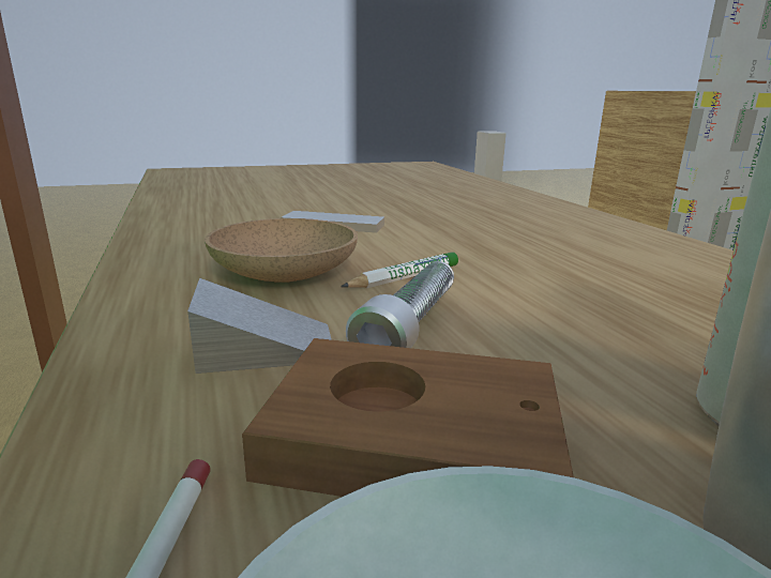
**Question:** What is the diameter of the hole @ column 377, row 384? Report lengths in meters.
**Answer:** 0.036 m.

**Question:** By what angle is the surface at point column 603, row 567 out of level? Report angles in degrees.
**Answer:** 38 degrees.

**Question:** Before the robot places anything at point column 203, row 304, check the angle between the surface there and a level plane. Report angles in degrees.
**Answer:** 25 degrees.

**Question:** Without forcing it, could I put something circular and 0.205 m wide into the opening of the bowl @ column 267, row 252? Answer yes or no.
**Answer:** No.

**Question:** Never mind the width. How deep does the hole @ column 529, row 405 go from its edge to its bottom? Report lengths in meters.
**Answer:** 0.003 m.

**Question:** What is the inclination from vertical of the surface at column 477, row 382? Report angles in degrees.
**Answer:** 90 degrees.

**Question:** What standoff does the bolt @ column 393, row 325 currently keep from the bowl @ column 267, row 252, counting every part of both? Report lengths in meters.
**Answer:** 0.053 m.

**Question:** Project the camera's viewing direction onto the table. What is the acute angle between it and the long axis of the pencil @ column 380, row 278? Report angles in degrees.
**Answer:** 51 degrees.

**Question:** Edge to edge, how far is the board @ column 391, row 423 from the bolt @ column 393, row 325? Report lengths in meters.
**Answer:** 0.009 m.

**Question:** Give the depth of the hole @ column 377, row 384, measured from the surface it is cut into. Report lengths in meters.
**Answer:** 0.012 m.

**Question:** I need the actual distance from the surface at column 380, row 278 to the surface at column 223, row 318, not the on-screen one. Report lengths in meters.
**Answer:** 0.132 m.

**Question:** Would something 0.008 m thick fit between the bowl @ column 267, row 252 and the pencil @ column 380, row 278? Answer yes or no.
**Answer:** Yes.

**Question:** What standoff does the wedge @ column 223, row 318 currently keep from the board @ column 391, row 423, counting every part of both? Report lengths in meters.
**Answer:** 0.011 m.

